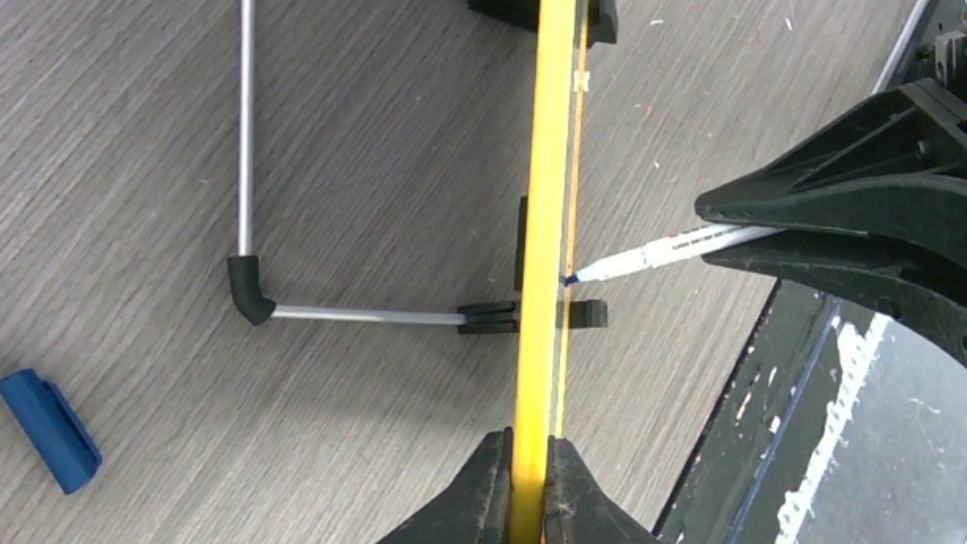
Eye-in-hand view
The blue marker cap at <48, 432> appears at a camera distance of 22 cm.
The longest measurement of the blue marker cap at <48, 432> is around 4 cm.
